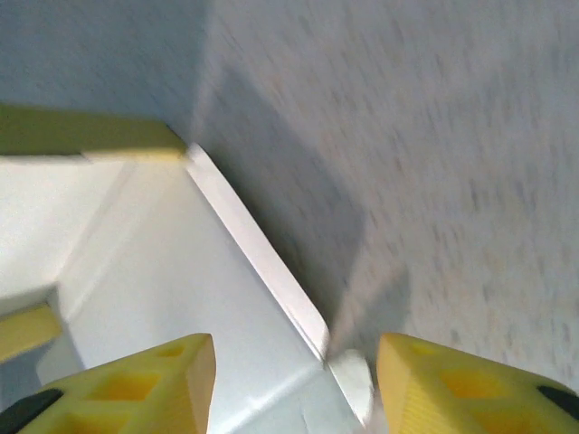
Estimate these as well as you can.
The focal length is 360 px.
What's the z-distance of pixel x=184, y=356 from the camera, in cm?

It's roughly 7.6 cm from the lens.

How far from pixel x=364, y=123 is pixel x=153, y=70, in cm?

It comes to 13.7 cm.

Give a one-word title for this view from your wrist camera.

Container

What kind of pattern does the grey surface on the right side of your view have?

The grey surface has a blurry, mottled pattern of scattered brownish flecks.

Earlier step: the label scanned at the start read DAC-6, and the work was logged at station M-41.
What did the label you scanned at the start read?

The label read DAC-6.

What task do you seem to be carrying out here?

I seem to be reaching toward the edge of a white, open container with my gripper open, perhaps to grasp it.

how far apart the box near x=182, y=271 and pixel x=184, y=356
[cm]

My estimate is 13.7 cm.

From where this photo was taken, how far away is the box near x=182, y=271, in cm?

Close to 20.7 cm.

